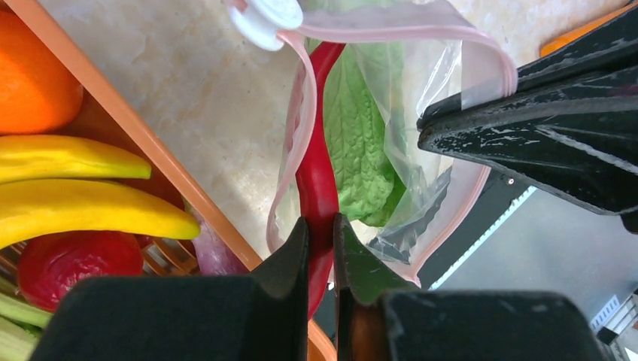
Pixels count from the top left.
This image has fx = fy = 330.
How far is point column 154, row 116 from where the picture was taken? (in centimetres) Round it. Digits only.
29

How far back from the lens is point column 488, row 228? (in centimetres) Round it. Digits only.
47

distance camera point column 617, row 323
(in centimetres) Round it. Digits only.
64

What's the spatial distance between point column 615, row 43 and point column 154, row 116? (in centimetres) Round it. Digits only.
31

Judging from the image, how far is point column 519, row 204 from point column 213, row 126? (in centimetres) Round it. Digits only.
44

